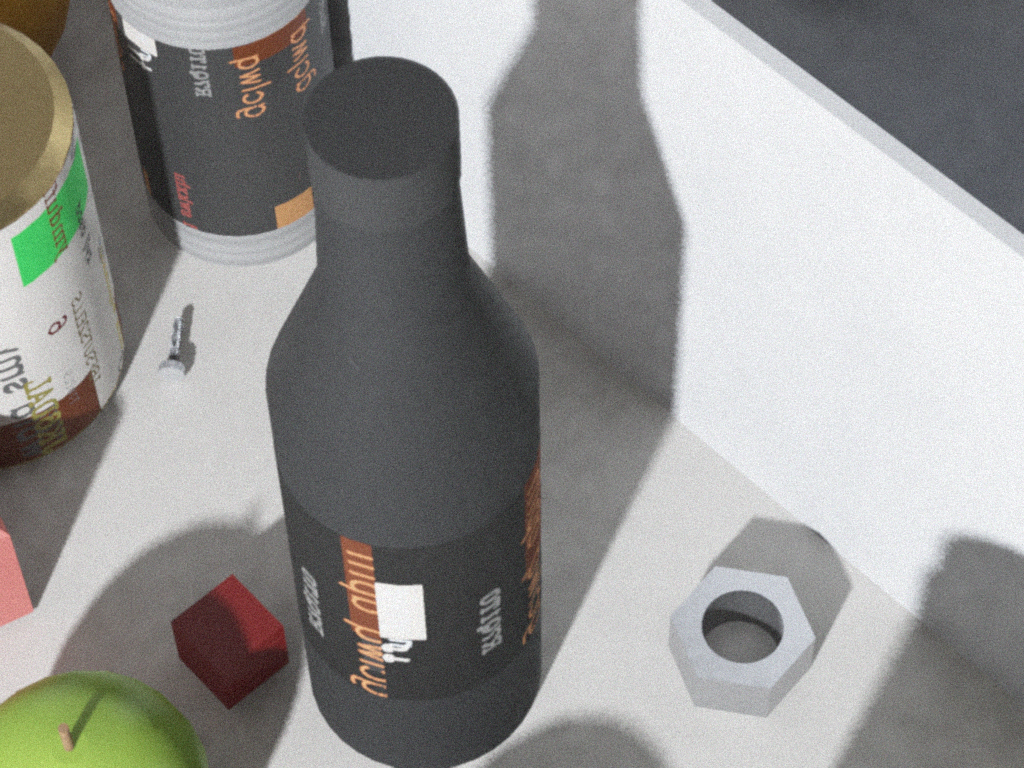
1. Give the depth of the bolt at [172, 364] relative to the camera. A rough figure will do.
It's roughly 0.80 m from the lens.
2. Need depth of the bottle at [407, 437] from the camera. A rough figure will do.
It's about 0.62 m away.
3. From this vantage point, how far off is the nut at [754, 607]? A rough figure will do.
Maybe 0.76 m.
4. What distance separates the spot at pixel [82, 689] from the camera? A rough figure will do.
Estimated at 0.70 m.
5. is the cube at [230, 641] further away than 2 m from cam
no
